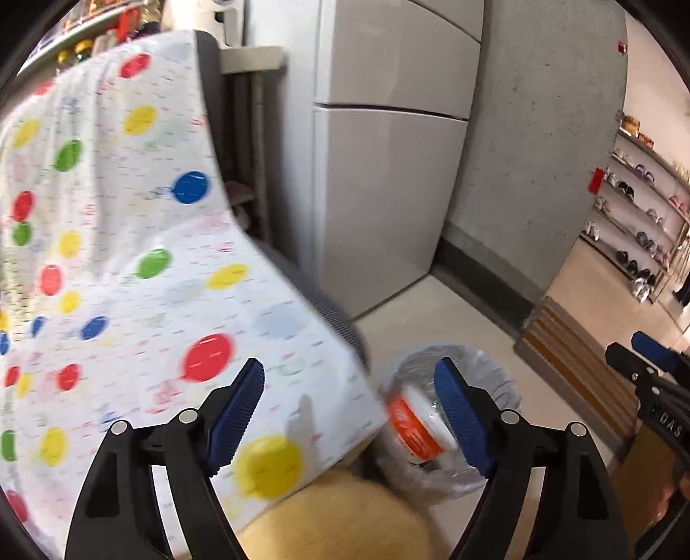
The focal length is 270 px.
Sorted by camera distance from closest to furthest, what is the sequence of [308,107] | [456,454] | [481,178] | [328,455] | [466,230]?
[328,455] < [456,454] < [308,107] < [481,178] < [466,230]

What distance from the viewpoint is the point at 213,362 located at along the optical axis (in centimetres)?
18.7

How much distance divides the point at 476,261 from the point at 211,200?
893mm

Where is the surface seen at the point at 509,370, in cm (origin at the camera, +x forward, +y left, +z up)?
(72.5, -52.5, -25.0)

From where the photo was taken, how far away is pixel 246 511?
120 mm

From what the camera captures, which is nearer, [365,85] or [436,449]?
[436,449]

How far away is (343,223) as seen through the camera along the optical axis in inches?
21.38

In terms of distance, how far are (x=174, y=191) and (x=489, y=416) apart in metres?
0.40

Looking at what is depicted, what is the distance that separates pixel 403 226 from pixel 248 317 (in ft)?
1.86

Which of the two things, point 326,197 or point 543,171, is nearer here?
point 326,197

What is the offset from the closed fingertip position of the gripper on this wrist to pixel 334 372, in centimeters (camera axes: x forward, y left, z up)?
(5.5, 0.9, -2.2)

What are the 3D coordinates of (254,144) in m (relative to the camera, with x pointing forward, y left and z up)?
(0.460, 0.192, 0.307)

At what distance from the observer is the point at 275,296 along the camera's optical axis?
236 millimetres

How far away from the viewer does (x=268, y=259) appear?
0.28m

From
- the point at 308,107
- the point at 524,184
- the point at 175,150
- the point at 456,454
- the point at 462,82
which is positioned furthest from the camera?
the point at 524,184

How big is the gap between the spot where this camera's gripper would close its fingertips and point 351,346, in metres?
0.07

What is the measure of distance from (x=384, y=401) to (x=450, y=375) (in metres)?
0.31

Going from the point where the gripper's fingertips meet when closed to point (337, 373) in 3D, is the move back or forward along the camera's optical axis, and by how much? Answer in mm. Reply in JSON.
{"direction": "forward", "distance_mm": 55}

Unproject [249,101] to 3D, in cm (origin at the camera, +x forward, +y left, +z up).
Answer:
(39.8, 19.5, 38.0)

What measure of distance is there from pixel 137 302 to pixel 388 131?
20.40 inches

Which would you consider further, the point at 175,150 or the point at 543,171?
the point at 543,171

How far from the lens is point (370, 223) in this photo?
0.60 m

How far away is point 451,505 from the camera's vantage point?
17.28 inches

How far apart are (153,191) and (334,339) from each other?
0.31 meters

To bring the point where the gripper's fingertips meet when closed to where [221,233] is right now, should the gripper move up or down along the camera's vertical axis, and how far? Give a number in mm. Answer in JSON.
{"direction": "up", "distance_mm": 116}

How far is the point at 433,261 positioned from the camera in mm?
1053

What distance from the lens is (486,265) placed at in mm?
879
